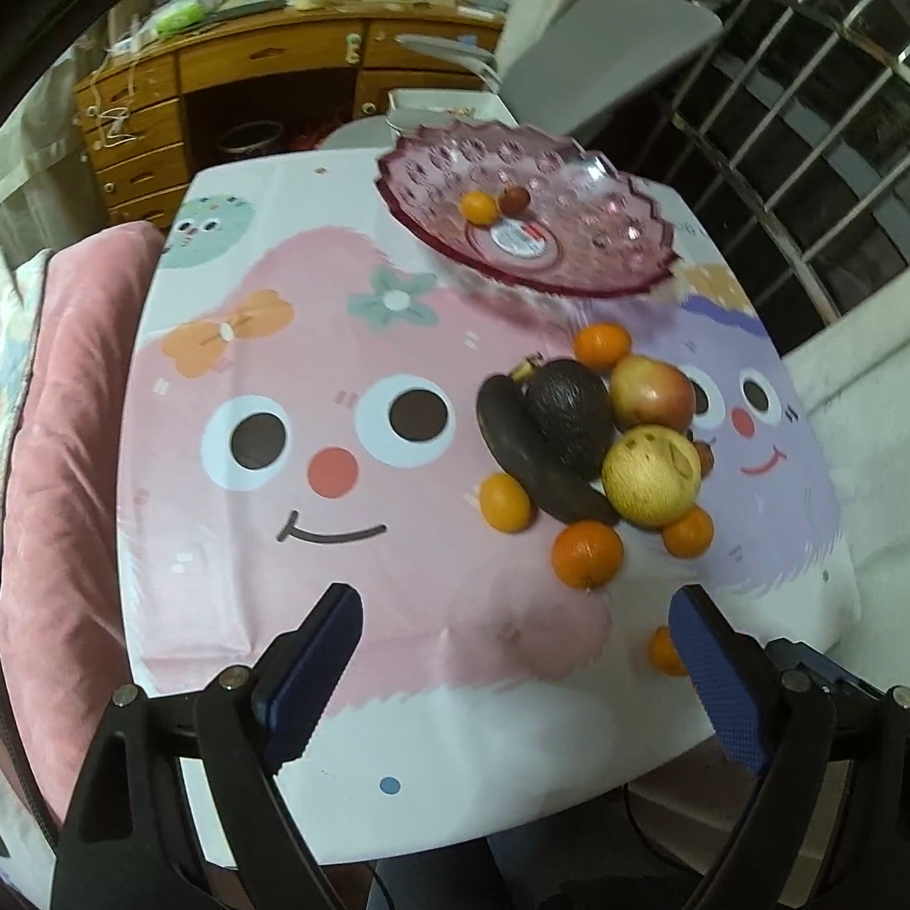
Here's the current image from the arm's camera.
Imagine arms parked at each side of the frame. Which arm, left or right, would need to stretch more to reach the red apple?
left

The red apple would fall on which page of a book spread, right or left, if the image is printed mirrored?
left

